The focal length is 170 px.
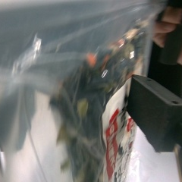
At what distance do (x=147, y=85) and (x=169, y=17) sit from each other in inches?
5.95

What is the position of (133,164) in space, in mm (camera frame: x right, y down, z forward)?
(81, 144, 334)

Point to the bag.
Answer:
(80, 113)

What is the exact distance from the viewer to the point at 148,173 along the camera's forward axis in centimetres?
32.1

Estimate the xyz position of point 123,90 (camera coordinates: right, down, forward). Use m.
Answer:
(0.020, 0.000, 0.106)

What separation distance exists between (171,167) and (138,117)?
0.305 metres

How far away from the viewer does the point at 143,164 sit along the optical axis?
0.338m

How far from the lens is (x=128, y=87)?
0.365 feet

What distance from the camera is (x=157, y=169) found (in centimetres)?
33.4

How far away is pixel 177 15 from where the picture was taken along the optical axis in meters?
0.205

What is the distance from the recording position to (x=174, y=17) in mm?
207

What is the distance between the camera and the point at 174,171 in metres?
0.334

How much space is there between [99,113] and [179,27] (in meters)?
0.189

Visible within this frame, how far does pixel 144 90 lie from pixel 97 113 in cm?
3.0

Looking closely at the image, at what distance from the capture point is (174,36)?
22.5 cm
